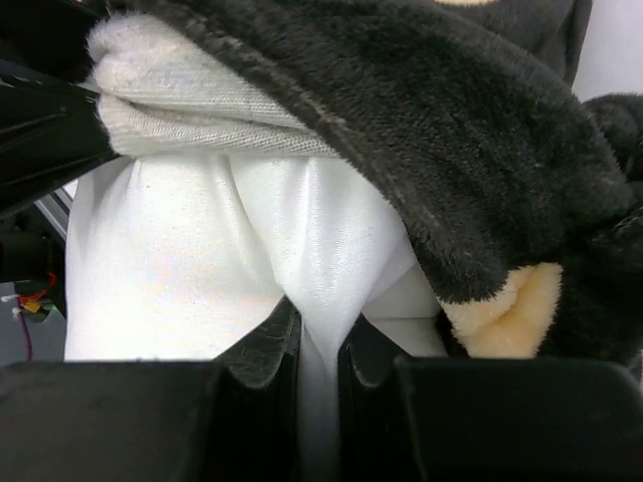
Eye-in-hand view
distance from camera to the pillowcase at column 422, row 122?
I'd estimate 119 millimeters.
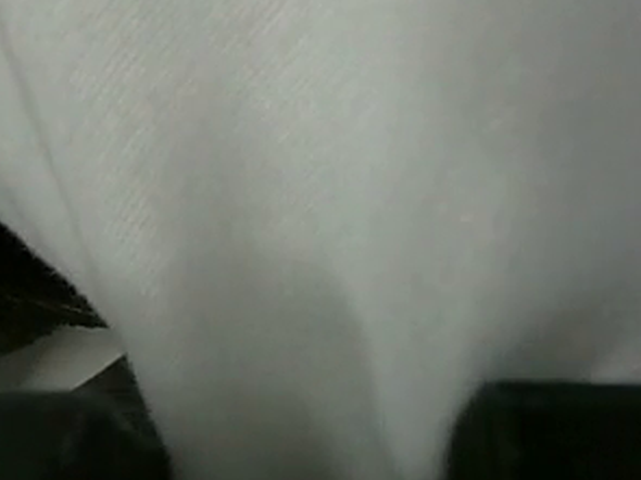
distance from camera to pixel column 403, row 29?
I'd estimate 75 millimeters.
